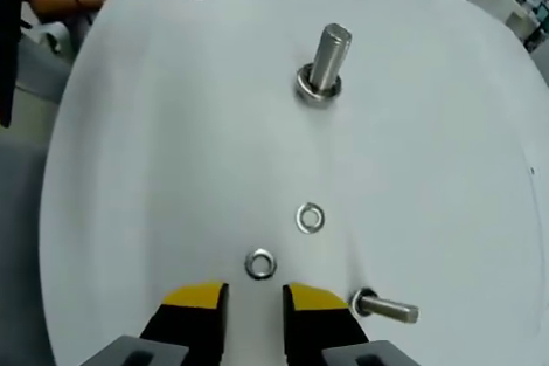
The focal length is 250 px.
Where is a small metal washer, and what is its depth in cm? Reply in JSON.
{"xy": [261, 253], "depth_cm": 14.8}
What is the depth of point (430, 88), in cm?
19.3
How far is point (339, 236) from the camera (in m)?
0.15
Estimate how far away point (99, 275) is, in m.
0.14
